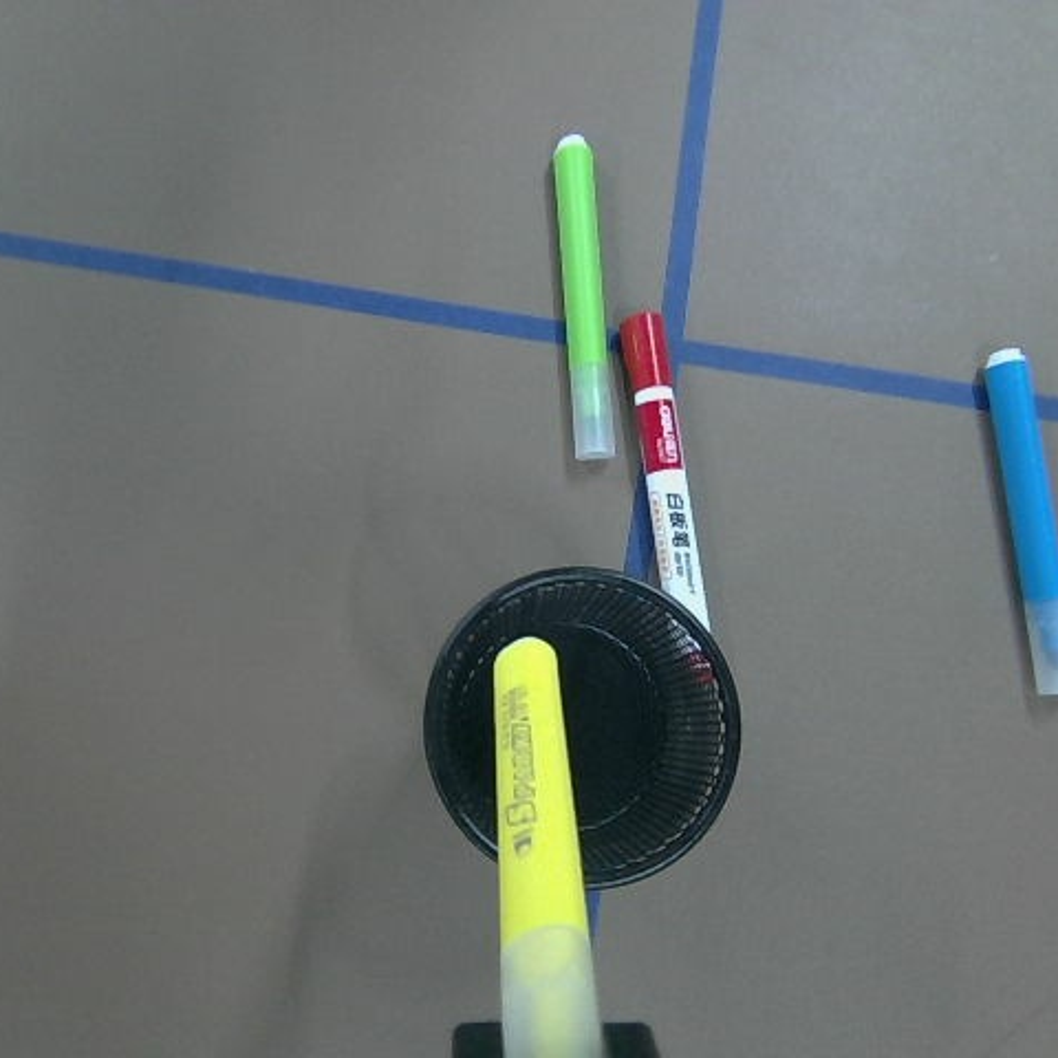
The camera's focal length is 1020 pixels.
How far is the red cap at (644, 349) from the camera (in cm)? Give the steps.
True span ~ 2.8 cm
Edge pixels: (639, 314), (650, 383)
Span in the image = sqrt((650 - 639)**2 + (383 - 314)**2) = 70 px
Depth = focal length * true span / span in the image = 1020 * 2.8 / 70 = 40.8 cm
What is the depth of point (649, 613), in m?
0.33
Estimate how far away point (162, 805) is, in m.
0.38
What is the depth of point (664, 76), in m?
0.43
